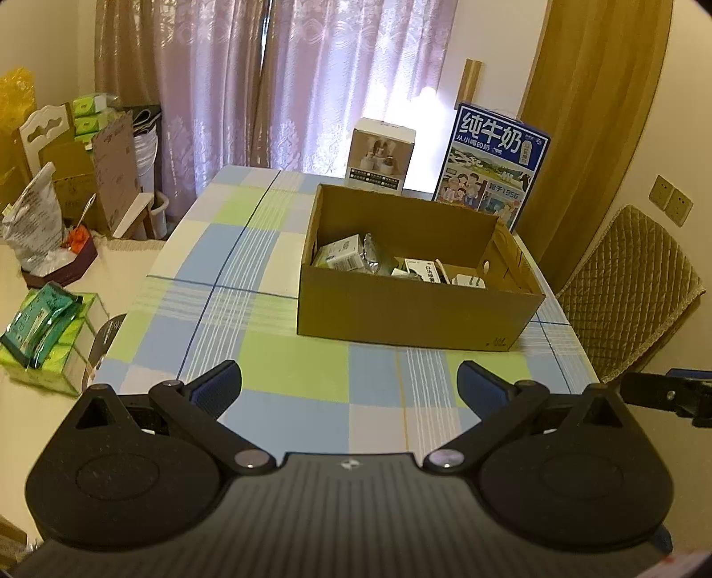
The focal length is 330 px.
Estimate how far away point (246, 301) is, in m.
0.488
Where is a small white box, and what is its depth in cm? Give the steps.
Location: (382, 147)
Edges: (349, 151), (409, 162)
Apparent span = sqrt((409 - 349)^2 + (162 - 151)^2) = 61 px
True span: about 13.0 cm
Distance = focal length * true span / apparent span = 330 * 13.0 / 61 = 70.3 cm
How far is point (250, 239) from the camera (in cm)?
60.1
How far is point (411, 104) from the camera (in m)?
1.401
